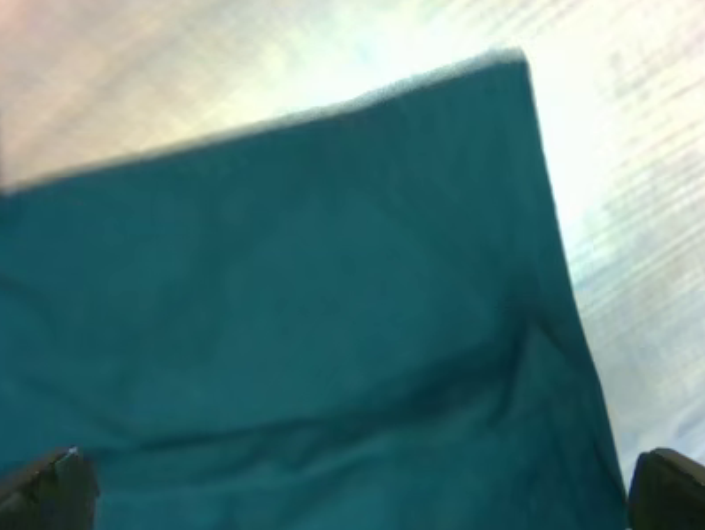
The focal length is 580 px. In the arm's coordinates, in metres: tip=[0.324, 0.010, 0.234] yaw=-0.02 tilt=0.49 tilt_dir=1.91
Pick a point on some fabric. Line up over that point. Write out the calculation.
Fabric: at (263, 311)
Going straight down, the gripper lands at: (441, 337)
Error right in the image ≈ -0.110 m
Error up in the image ≈ 0.014 m
Image right, in the arm's axes = (cos(yaw), sin(yaw)) = (cos(-0.02), sin(-0.02)) = (1.000, -0.020)
Image up, in the arm's axes = (-sin(yaw), cos(yaw)) = (0.020, 1.000)
Move = error right × image right + error up × image up = -0.110 × (1.000, -0.020) + 0.014 × (0.020, 1.000) = (-0.110, 0.016) m
Goal = tip + move = (0.324, 0.010) + (-0.110, 0.016) = (0.214, 0.026) m
Length of the move = √((-0.110)² + 0.016²) = 0.111 m
Lined up to begin with (within 0.02 m)? 0.111 ≥ 0.02, so no
